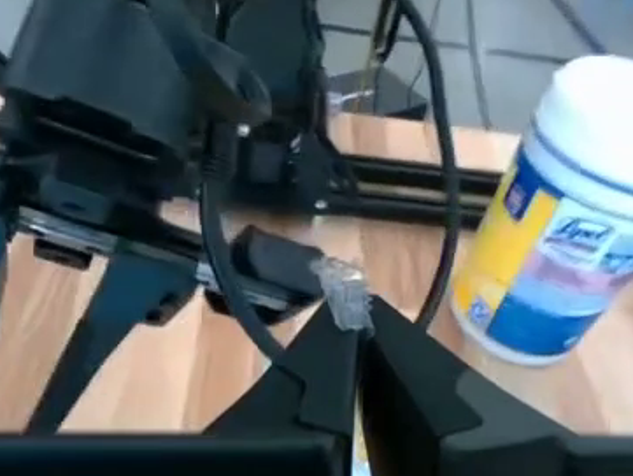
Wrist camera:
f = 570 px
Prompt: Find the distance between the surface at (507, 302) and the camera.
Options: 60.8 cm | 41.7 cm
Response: 41.7 cm

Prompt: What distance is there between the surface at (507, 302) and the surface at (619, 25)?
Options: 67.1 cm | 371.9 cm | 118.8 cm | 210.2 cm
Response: 371.9 cm

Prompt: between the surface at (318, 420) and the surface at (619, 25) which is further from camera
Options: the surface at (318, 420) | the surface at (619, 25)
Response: the surface at (619, 25)

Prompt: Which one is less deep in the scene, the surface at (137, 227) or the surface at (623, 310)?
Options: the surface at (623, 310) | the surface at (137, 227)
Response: the surface at (137, 227)

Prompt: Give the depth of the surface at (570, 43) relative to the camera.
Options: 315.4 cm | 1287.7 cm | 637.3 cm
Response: 315.4 cm

